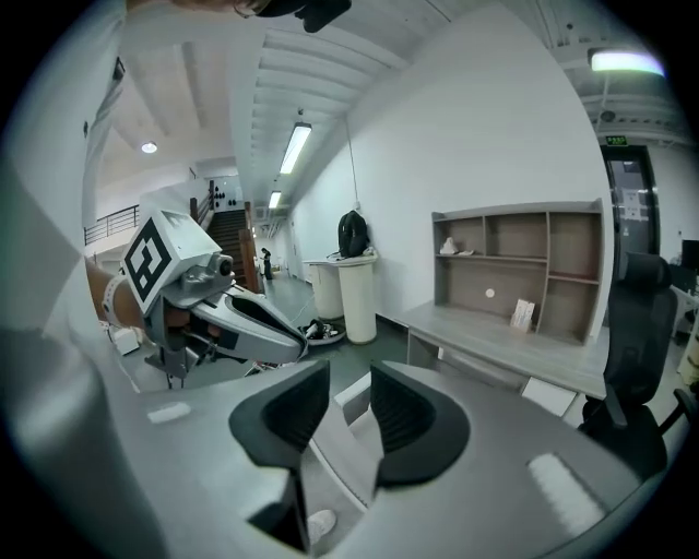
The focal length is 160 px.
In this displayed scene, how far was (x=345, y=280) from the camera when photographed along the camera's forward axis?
1.333m

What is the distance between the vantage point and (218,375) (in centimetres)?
100.2

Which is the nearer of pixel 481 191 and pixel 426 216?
pixel 481 191

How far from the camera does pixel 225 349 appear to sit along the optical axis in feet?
0.360

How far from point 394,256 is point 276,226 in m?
5.265

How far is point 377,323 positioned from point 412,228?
1.031 metres

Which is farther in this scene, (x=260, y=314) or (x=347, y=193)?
(x=347, y=193)

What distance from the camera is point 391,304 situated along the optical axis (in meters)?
1.572

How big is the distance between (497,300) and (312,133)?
2.897 meters

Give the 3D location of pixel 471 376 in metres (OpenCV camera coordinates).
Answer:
(0.773, 0.611, 0.817)

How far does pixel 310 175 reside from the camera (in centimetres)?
279.0

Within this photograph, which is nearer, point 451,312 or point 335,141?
point 451,312

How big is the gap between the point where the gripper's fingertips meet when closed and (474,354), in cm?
69.7

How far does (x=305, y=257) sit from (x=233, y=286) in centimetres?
400.0

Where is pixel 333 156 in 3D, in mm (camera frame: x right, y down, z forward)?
(-223, -1720, 1969)

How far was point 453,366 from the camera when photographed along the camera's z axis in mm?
935

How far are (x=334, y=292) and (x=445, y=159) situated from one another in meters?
1.609

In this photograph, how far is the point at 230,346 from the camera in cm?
11.1

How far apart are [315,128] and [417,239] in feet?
7.136

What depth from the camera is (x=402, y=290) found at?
1418mm

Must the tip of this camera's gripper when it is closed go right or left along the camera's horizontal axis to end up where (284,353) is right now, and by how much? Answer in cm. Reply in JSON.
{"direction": "left", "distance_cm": 4.9}

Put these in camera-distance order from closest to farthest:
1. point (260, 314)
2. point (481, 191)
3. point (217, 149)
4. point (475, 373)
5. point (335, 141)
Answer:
point (260, 314)
point (481, 191)
point (475, 373)
point (335, 141)
point (217, 149)

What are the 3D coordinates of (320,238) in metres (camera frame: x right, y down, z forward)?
(-0.522, -0.746, 2.871)

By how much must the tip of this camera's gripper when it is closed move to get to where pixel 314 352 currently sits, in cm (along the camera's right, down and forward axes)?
(-30.1, 56.8, 122.9)

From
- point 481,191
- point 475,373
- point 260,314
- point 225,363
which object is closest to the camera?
point 260,314

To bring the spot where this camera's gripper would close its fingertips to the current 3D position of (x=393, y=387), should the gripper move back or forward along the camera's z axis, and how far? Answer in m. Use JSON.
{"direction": "back", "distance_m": 0.026}

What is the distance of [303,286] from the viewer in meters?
3.930
